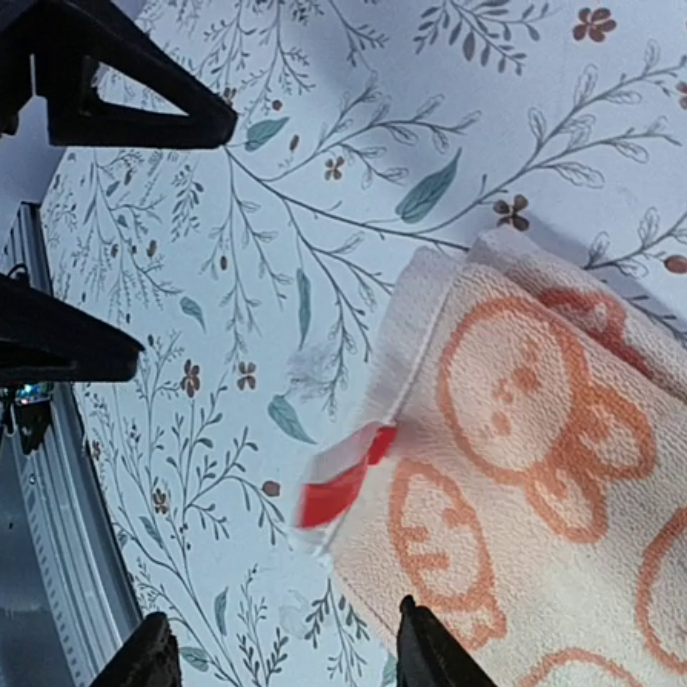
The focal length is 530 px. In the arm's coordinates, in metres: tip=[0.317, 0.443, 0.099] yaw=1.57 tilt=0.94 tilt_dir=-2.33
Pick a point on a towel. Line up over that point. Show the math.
Towel: at (566, 498)
Going straight down, the gripper lands at: (472, 554)
Offset right in the image ≈ 0.034 m
Offset up in the image ≈ 0.019 m
Image right, in the arm's axes = (cos(yaw), sin(yaw)) = (cos(1.57), sin(1.57)) = (0.001, 1.000)
Image up, in the arm's axes = (-sin(yaw), cos(yaw)) = (-1.000, 0.001)
Move = offset right × image right + offset up × image up = 0.034 × (0.001, 1.000) + 0.019 × (-1.000, 0.001) = (-0.019, 0.034) m
Goal = tip + move = (0.317, 0.443) + (-0.019, 0.034) = (0.298, 0.477) m
Length of the move = √((-0.019)² + 0.034²) = 0.039 m
Already lined up (within 0.02 m)? 0.039 ≥ 0.02, so no
